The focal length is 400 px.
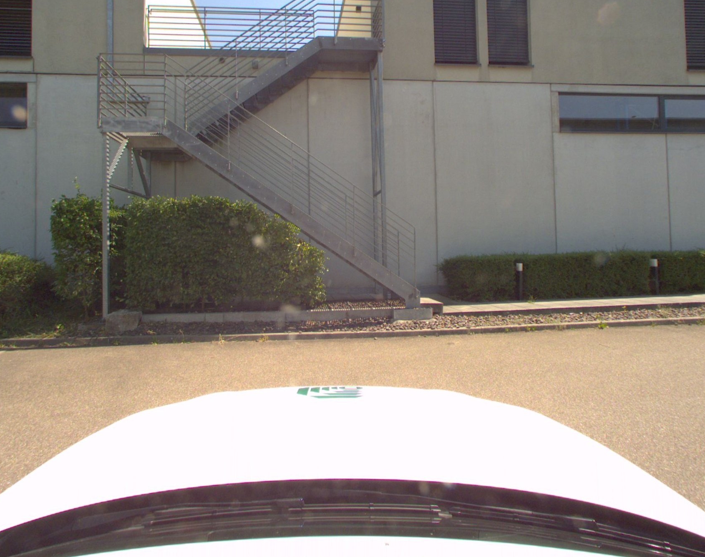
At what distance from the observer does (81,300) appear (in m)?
7.11

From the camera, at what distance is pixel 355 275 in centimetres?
911

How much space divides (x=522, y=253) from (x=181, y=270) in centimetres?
718

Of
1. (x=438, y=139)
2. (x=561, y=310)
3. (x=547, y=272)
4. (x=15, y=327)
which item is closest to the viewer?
(x=15, y=327)

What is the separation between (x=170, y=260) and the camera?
6.36 meters

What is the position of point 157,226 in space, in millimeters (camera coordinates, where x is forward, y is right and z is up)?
(6149, -3113, 817)

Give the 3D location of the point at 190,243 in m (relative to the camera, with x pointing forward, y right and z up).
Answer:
(6.26, -2.60, 0.55)

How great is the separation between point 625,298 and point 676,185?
4.13 m

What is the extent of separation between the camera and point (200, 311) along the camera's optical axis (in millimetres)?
6960

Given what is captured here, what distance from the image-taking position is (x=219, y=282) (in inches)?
256

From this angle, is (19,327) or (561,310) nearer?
(19,327)

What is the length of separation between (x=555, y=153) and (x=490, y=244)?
2652mm

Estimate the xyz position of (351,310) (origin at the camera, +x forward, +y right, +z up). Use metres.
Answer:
(6.85, -0.05, -0.51)

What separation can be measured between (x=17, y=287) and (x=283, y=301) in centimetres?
410

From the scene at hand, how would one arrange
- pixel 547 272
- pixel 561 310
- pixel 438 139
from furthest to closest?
pixel 438 139 > pixel 547 272 > pixel 561 310

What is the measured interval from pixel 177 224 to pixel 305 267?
7.06 ft

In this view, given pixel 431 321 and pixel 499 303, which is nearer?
pixel 431 321

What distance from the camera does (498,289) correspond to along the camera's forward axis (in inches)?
338

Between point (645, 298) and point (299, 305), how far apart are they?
6.56m

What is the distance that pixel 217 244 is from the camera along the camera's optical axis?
6.35m

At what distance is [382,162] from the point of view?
892cm

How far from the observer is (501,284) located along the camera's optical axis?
8646mm

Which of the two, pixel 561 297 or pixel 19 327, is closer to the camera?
pixel 19 327
